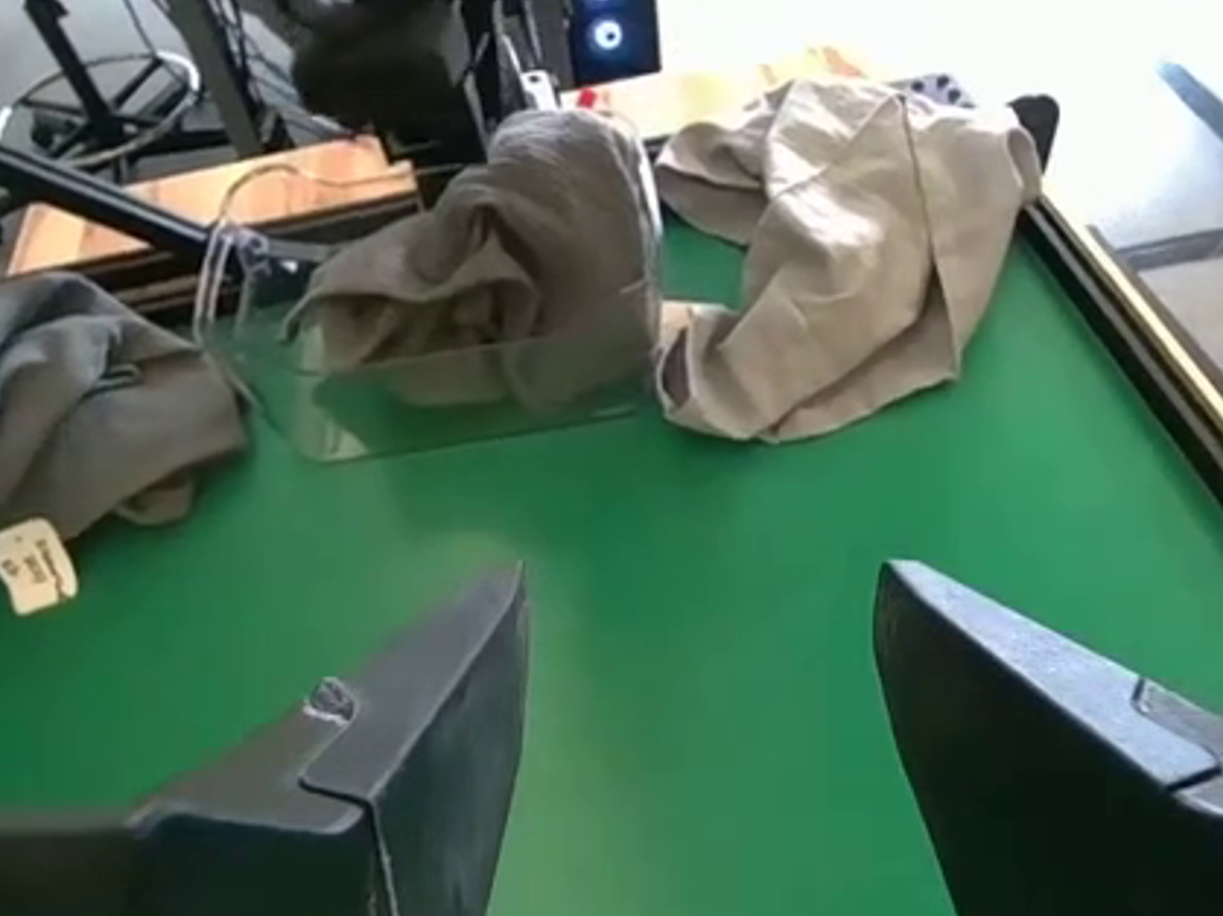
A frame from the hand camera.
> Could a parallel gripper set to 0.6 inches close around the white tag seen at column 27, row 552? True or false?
False
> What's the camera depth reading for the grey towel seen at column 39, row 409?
20.9 inches
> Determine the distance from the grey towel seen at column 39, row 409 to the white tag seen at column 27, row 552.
3.2 inches
